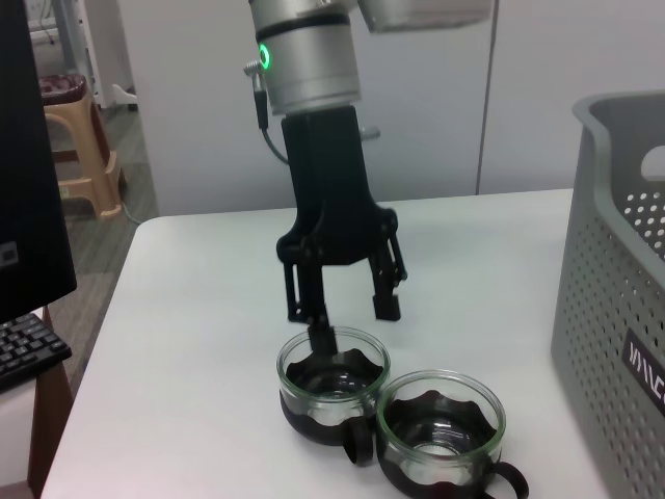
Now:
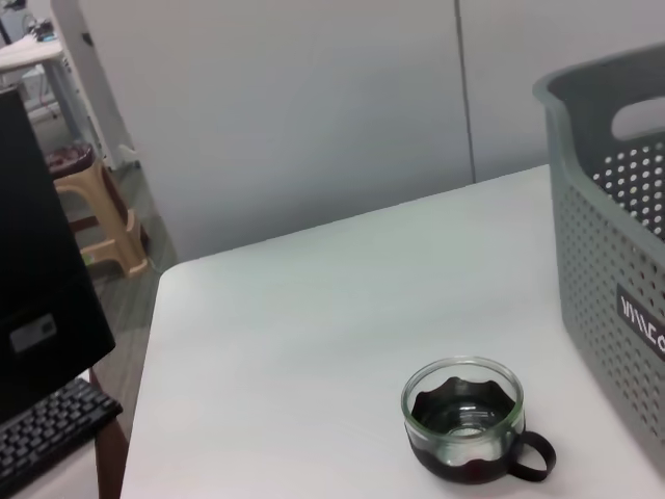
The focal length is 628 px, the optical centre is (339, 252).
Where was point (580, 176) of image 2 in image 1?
[610, 208]
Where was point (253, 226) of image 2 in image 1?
[244, 193]
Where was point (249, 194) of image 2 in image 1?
[247, 160]
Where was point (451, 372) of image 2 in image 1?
[432, 385]
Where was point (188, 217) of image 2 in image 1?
[178, 171]
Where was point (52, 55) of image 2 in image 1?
out of view
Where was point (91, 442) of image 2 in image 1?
[32, 382]
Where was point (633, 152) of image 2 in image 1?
[656, 194]
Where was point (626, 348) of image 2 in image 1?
[622, 396]
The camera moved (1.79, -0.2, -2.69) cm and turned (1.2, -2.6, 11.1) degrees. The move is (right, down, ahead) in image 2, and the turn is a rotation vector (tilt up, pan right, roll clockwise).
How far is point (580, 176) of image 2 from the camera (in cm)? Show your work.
Match in image 1: (610, 208)
Lens distortion: small
With the camera's turn undone = (610, 208) rotated by (-1.2, 2.6, -11.1) degrees = (631, 165)
Shift in x = 631 - 580 = 51 px
Pixels from centre = 631 - 339 = 292 px
Depth = (focal length × move right - pixels from centre × move ahead) / shift = (628 × 1.79 - 292 × (-2.69)) / 51 = (1124.12 - (-785.48)) / 51 = 1909.6 / 51 = 37.4 cm
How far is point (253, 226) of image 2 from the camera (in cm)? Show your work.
Match in image 1: (244, 193)
Lens distortion: small
With the camera's turn undone = (244, 193) rotated by (-1.2, 2.6, -11.1) degrees = (265, 223)
Shift in x = 265 - 253 = 12 px
Pixels from centre = 265 - 339 = -74 px
Depth = (focal length × move right - pixels from centre × move ahead) / shift = (628 × 1.79 - (-74) × (-2.69)) / 12 = (1124.12 - 199.06) / 12 = 925.06 / 12 = 77.1 cm
